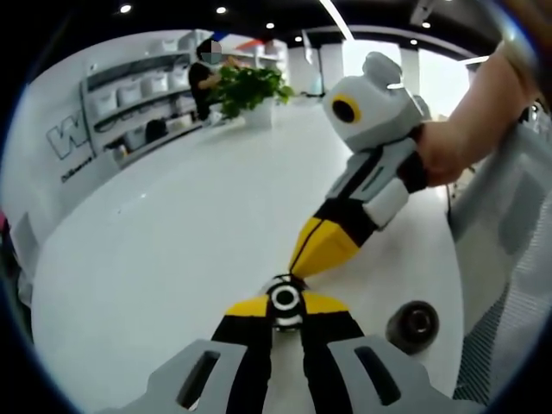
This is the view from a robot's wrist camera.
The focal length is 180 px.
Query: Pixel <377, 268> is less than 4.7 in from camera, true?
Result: no
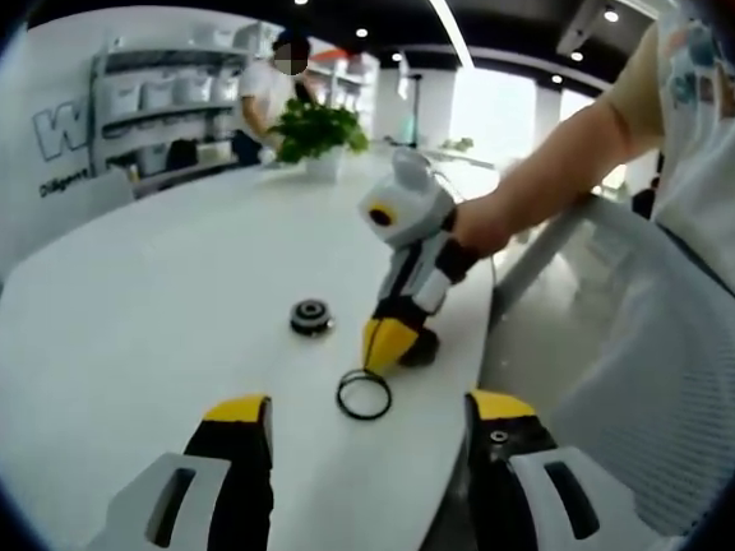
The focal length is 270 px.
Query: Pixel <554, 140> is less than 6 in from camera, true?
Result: no
